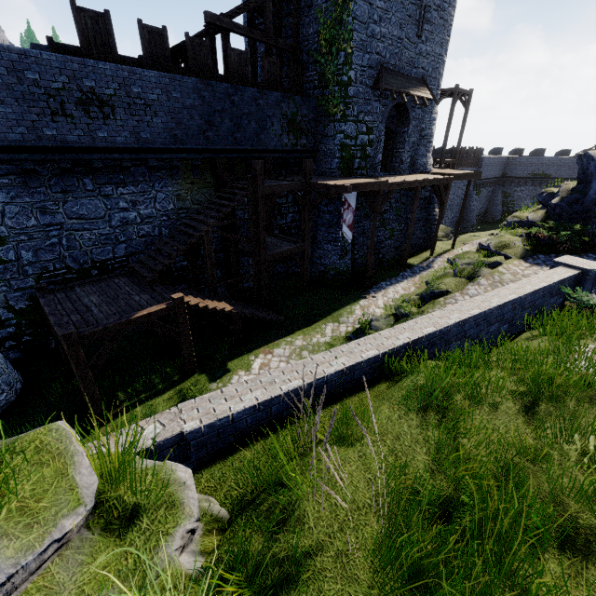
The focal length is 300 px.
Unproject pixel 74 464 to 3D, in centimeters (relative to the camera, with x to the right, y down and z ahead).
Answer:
(-187, 139, 249)

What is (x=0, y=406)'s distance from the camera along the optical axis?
9.24m

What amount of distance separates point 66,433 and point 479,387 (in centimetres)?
467

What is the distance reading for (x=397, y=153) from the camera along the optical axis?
2105cm

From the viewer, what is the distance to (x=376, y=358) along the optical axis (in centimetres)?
505

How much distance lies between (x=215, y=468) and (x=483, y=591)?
2.84 meters

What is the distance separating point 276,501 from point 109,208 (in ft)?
42.5

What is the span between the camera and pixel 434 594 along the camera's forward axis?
2156 millimetres

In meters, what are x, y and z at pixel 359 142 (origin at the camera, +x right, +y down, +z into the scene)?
(3.64, -9.12, 17.53)

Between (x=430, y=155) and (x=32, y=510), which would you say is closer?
(x=32, y=510)

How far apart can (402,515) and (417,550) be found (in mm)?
261

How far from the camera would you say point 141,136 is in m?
11.5

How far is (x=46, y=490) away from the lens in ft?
7.30

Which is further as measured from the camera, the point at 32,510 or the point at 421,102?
the point at 421,102

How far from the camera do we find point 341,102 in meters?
16.1

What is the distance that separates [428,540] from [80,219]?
45.7ft

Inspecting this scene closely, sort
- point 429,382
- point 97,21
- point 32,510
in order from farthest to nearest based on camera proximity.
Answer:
point 97,21 → point 429,382 → point 32,510

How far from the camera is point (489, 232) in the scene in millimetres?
36438

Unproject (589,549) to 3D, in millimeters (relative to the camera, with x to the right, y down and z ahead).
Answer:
(2485, 2151, 2545)

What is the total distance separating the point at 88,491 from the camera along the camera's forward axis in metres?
2.40

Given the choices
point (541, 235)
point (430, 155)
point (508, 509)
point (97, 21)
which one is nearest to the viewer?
point (508, 509)

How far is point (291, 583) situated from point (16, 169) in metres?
13.5

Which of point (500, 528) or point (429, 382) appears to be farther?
point (429, 382)
